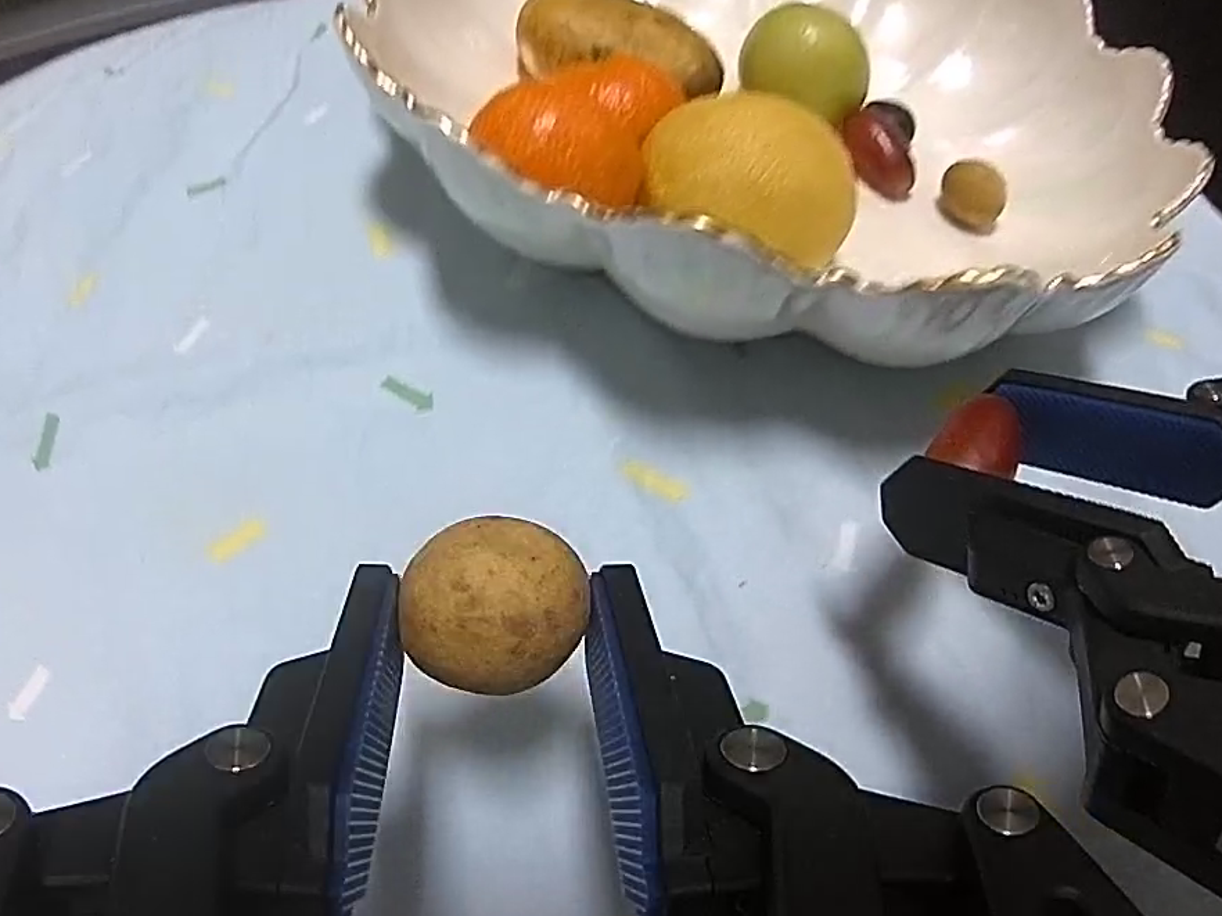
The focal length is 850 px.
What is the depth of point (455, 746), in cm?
15.8
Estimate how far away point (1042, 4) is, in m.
0.26
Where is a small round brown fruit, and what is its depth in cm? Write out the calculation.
Pixel: (491, 610)
Endpoints: (398, 605), (589, 605)
Size in the image = 589 - 398 = 191 px
Physical size: about 2.6 cm
Depth = focal length * physical size / size in the image = 850 * 2.6 / 191 = 11.6 cm
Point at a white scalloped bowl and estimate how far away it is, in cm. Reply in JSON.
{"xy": [999, 60], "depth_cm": 28.1}
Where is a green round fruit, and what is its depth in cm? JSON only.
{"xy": [807, 54], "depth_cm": 25.7}
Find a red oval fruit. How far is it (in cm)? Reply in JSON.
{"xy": [876, 147], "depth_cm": 25.4}
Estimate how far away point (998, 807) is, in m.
0.06
